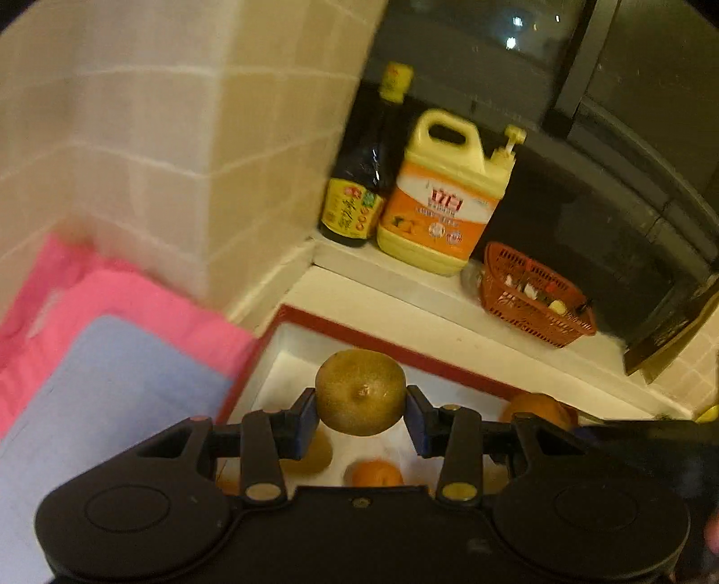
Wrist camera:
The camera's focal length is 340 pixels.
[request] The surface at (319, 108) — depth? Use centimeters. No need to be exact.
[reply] 31 centimetres
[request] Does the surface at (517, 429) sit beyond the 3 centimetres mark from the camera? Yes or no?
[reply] Yes
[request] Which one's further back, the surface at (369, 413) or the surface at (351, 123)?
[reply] The surface at (351, 123)
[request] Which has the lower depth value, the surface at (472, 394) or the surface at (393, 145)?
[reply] The surface at (472, 394)
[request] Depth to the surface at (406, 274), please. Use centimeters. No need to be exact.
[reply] 49 centimetres
